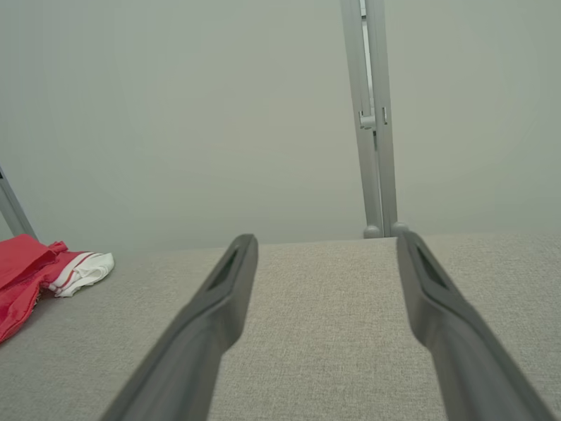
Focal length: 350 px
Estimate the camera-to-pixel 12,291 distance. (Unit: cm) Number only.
47.4

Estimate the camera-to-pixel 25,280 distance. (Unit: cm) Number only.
49.5

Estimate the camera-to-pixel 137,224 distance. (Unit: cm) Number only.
97.9

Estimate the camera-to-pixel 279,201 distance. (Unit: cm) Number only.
85.1

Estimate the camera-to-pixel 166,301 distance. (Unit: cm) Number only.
42.8

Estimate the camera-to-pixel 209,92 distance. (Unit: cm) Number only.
78.5

